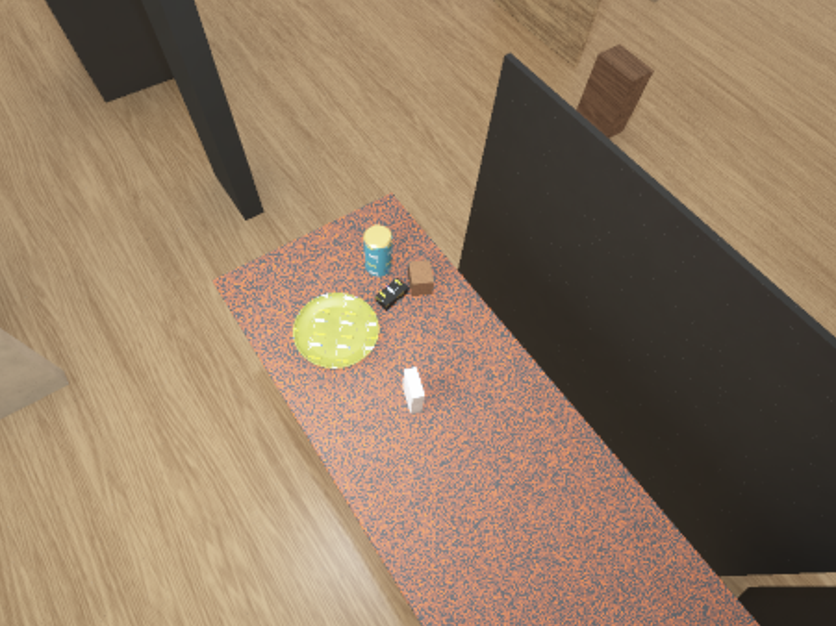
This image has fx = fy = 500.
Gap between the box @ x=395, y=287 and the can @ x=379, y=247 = 3.2 cm
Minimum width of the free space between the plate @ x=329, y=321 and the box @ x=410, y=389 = 10.7 cm
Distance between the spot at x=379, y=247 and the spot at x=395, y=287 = 11.2 cm
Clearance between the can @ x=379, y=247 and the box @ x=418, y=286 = 4.2 cm
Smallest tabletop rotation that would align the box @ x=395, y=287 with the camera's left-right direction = 46°
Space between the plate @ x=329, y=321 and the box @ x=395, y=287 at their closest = 2.4 cm
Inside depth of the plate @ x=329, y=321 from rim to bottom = 1.3 cm
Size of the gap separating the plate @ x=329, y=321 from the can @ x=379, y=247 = 7.7 cm
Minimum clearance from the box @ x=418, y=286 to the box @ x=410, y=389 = 22.9 cm
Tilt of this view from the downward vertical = 30°
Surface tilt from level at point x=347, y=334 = 0°
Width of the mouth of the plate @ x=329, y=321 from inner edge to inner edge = 18.9 cm
